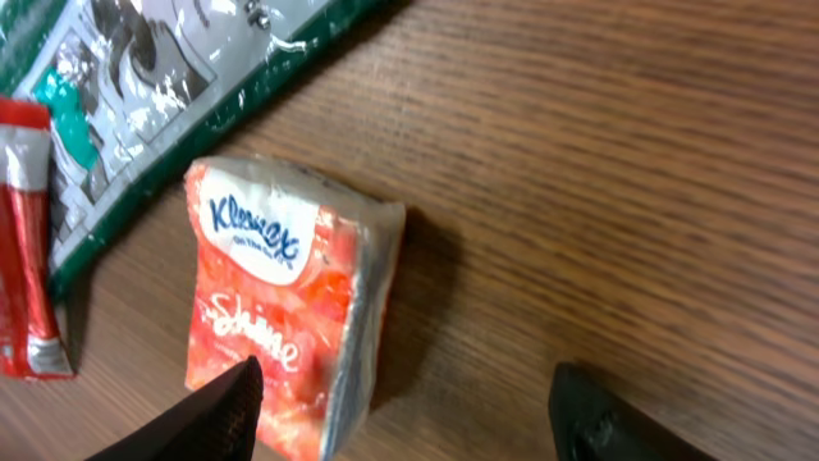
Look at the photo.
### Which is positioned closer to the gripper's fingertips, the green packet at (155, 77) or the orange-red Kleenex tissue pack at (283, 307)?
the orange-red Kleenex tissue pack

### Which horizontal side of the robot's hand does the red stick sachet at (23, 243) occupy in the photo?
left

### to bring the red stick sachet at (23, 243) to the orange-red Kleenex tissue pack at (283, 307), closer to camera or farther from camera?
closer

